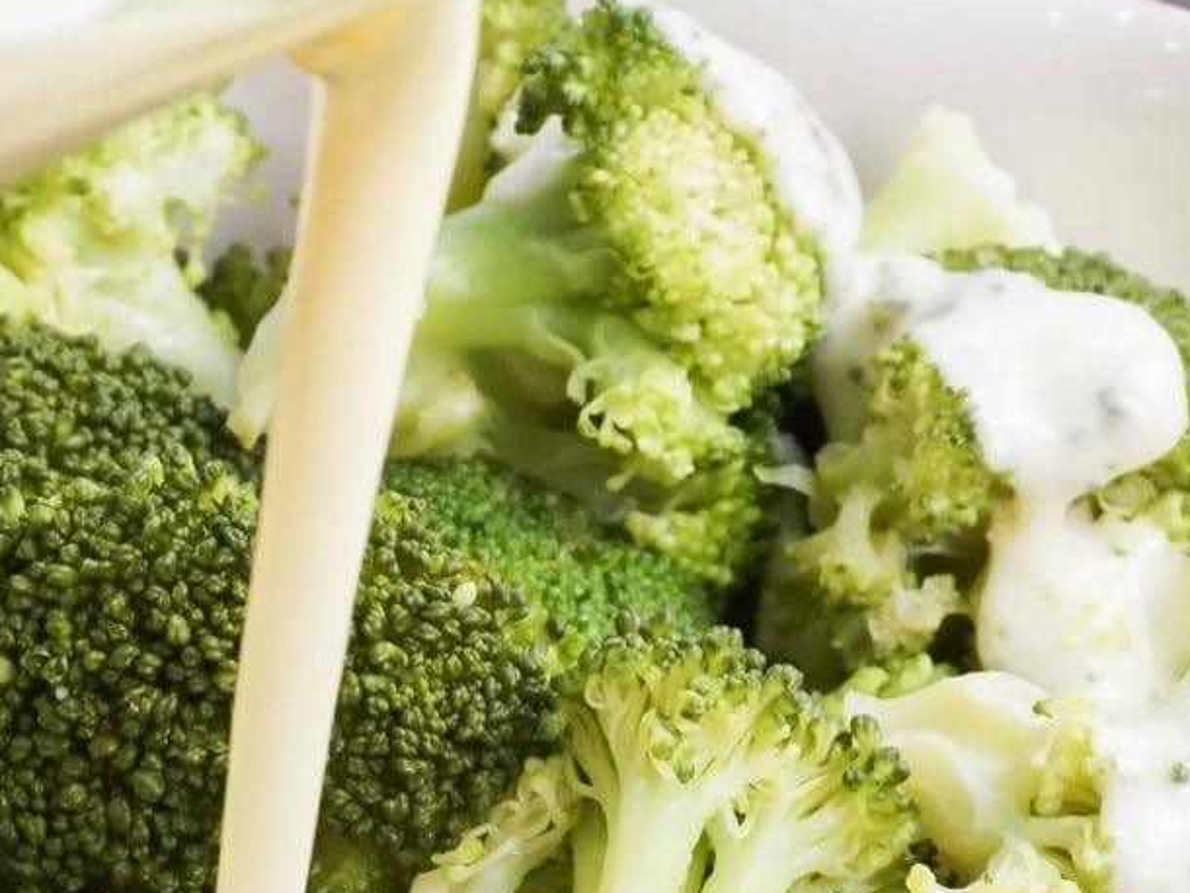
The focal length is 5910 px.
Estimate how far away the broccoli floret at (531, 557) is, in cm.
66.1
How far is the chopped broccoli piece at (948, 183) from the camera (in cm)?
73.7
